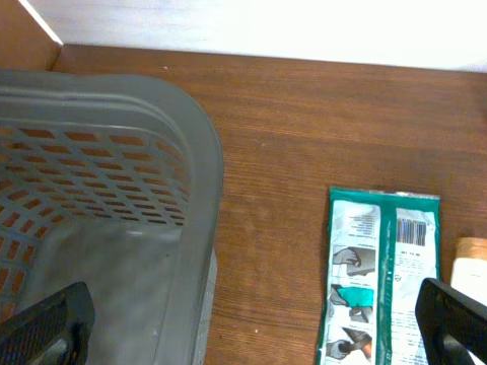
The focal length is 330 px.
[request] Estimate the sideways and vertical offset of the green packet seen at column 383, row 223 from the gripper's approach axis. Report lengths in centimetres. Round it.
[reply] Shift 16 centimetres right and 16 centimetres down.
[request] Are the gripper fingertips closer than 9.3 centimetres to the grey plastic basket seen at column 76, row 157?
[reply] No
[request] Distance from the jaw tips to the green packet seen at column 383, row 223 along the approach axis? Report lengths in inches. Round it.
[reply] The green packet seen at column 383, row 223 is 11 inches ahead.
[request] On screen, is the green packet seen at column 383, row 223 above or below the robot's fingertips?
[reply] In the picture, the green packet seen at column 383, row 223 is above the robot's fingertips.
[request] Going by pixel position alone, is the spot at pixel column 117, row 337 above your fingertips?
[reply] No.
